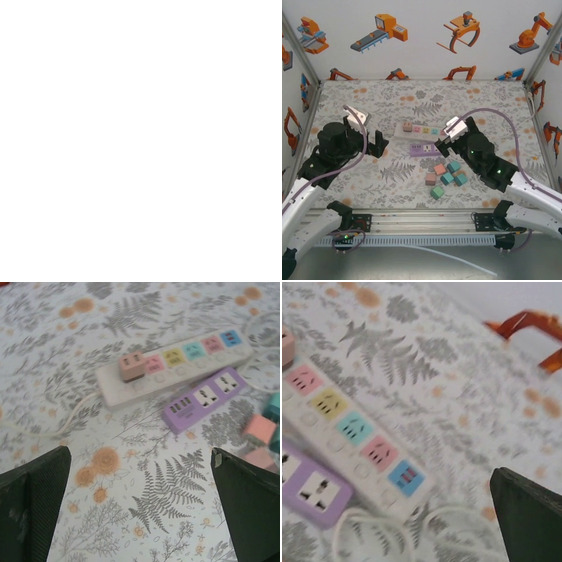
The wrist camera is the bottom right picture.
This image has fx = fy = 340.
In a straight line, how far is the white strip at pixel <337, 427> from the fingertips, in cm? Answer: I estimate 24.8 cm.
